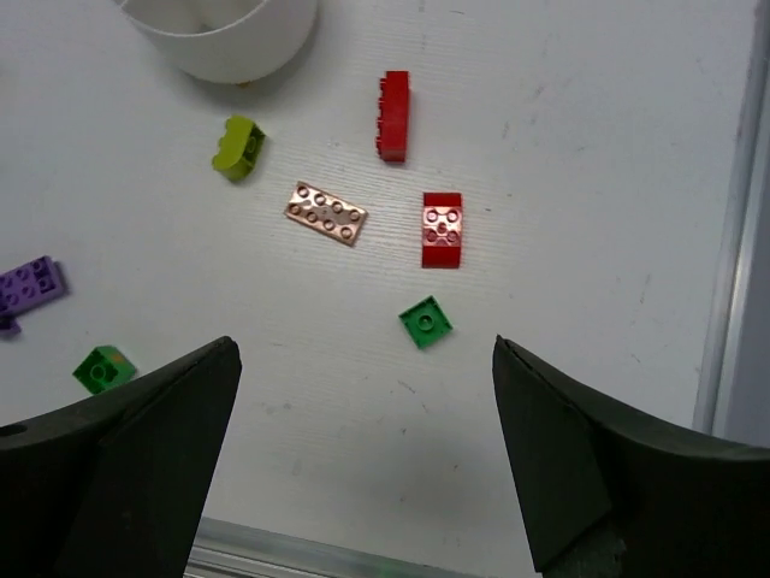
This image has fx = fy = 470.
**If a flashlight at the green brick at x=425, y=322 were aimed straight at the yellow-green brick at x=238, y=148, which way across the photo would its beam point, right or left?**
left

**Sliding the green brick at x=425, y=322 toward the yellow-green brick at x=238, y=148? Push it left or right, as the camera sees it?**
left

